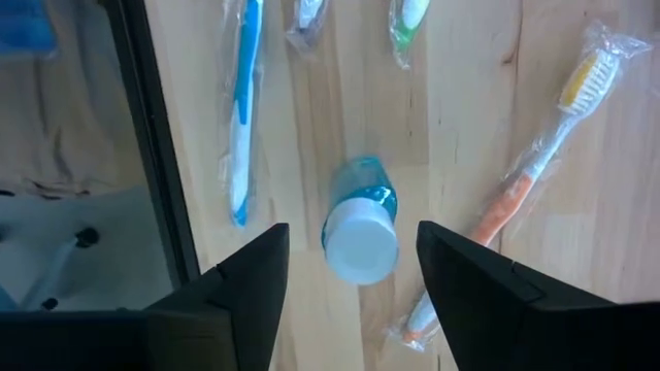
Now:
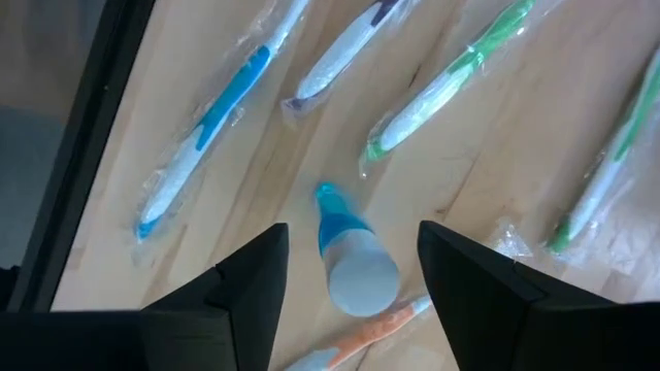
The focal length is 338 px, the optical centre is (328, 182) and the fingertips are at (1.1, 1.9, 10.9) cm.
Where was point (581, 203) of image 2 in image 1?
out of view
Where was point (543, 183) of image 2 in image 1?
out of view
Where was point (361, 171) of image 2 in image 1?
[401, 63]
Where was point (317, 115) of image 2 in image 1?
[330, 31]
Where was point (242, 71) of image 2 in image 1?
[244, 30]
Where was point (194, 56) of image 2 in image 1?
[198, 42]
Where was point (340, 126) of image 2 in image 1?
[357, 28]
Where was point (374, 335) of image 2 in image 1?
[499, 220]
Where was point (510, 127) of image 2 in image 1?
out of view
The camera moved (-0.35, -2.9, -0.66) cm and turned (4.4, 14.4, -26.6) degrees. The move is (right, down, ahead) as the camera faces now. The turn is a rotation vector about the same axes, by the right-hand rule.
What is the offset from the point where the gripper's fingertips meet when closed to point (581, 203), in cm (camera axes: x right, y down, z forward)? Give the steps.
Match in image 1: out of view, so can't triangulate
Depth by eye ≈ 19.8 cm
Right of the camera ≈ 15.1 cm
Down from the camera ≈ 1.3 cm
Offset = (right, down, depth) − fingertips = (15.1, 1.3, 19.8) − (1.1, 1.9, 10.9) = (14.0, -0.6, 8.9) cm
Between the fingers? no
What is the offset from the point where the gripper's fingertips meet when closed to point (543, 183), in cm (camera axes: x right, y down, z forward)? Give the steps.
Match in image 1: out of view, so can't triangulate
Depth by eye ≈ 19.5 cm
Right of the camera ≈ 12.6 cm
Down from the camera ≈ 0.1 cm
Offset = (right, down, depth) − fingertips = (12.6, 0.1, 19.5) − (1.1, 1.9, 10.9) = (11.5, -1.8, 8.6) cm
Between the fingers? no
